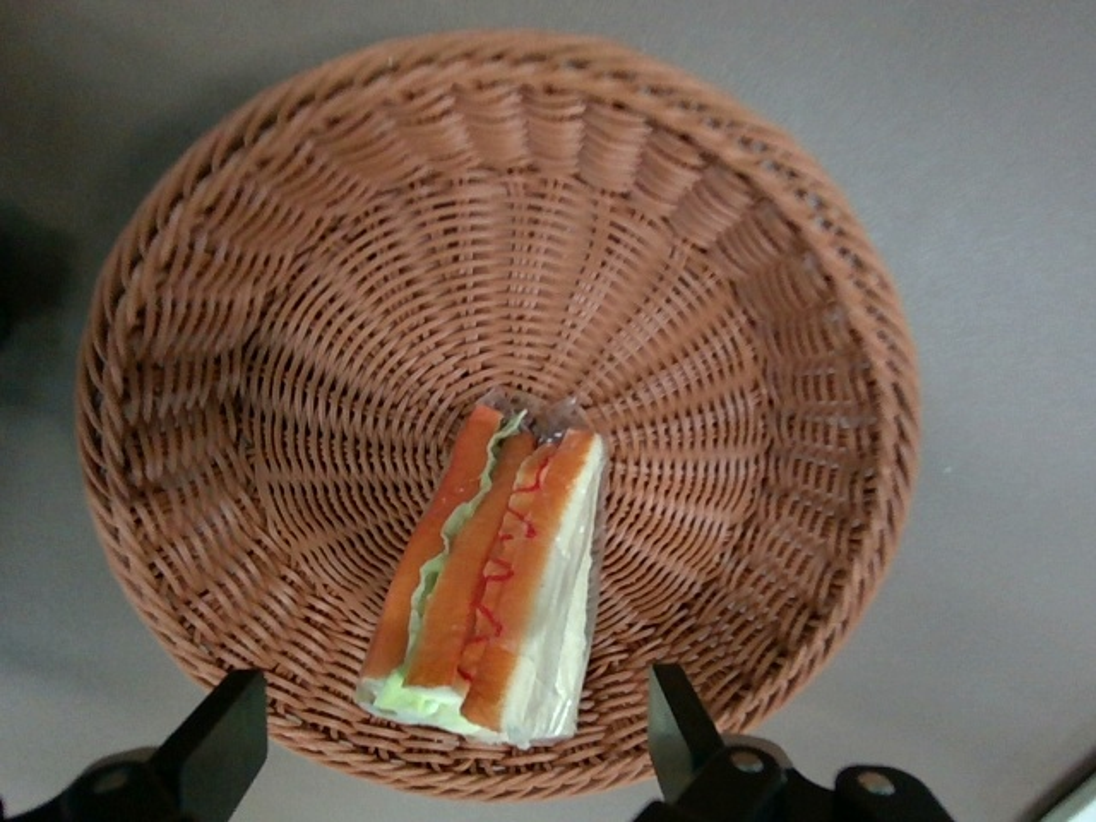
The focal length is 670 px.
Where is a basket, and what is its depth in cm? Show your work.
Position in the image: (341, 291)
Edges: (77, 416), (918, 416)
Size in pixels = 918 - 77 = 841 px
Real size ≈ 28.4 cm
Distance = focal length × real size / size in pixels = 670 × 28.4 / 841 = 22.6 cm
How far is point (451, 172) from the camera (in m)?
0.23
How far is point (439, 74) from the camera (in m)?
0.18
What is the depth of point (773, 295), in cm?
23.9
